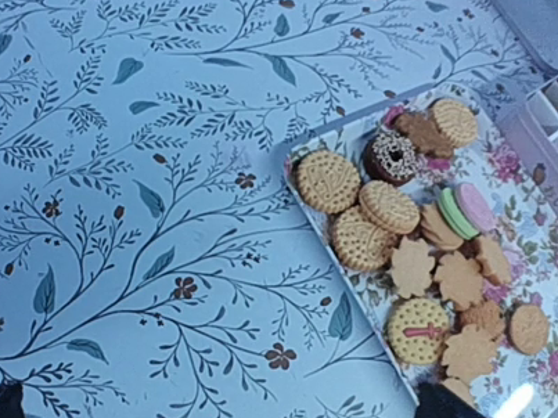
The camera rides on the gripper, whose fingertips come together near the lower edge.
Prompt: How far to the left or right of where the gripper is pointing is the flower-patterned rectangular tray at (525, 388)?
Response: 23.1 cm to the right

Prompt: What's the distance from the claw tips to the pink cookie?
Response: ~30.7 cm

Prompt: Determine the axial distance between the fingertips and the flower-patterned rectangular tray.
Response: ~12.5 cm

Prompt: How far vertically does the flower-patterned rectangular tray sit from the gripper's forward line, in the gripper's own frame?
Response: 17.8 cm down

